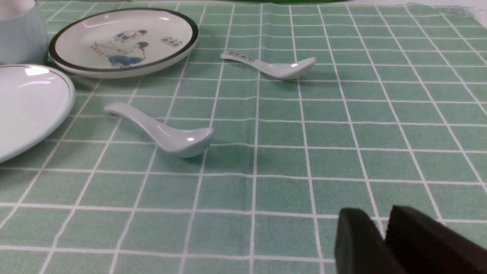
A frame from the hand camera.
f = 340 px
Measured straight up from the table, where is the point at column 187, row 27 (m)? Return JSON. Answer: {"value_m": 0.018}
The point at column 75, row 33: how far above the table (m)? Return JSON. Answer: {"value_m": 0.015}
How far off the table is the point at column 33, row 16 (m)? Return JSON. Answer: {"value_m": 0.067}
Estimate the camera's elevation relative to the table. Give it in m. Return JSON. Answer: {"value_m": 0.227}
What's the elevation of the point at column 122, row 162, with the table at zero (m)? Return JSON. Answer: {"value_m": 0.000}
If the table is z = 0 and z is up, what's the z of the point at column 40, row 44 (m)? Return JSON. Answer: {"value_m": 0.030}
